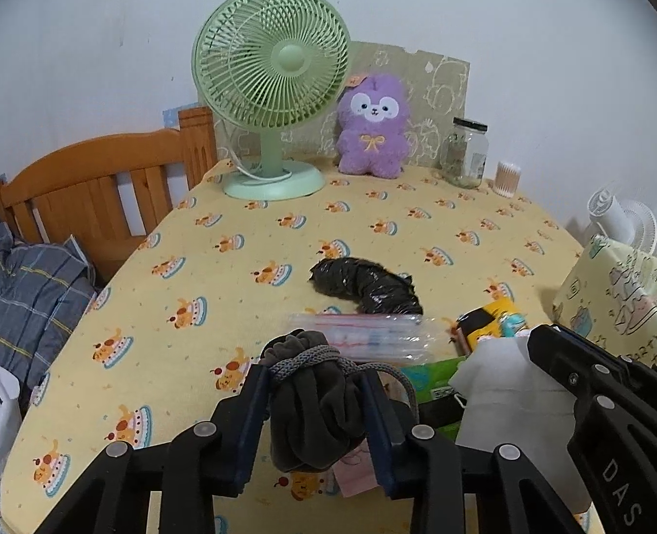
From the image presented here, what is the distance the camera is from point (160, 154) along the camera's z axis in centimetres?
57.9

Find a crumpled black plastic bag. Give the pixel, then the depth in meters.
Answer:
(365, 285), 0.229 meters

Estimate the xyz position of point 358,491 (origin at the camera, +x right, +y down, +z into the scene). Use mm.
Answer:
(17, 113, 120)

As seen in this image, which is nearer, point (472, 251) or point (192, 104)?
point (472, 251)

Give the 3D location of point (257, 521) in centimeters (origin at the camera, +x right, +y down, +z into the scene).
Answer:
(-3.4, 12.8, 10.8)

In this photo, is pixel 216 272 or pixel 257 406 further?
pixel 216 272

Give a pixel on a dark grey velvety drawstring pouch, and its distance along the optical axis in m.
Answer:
(312, 419), 0.098 m

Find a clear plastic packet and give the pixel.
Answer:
[365,341]

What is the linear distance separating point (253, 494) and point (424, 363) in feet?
0.427

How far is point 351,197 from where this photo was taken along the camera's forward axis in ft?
1.483

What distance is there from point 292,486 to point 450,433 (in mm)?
90

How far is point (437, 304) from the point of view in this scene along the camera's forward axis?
0.257 metres

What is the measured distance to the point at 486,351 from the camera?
0.425ft

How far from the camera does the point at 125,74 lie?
475 millimetres

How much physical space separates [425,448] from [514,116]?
2.537ft

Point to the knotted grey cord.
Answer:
[302, 363]

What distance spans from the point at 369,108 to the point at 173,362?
1.704ft

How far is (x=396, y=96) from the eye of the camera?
1.669ft

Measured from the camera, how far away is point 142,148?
1.853ft

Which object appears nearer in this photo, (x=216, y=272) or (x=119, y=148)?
(x=216, y=272)

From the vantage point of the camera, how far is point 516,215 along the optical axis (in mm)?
460
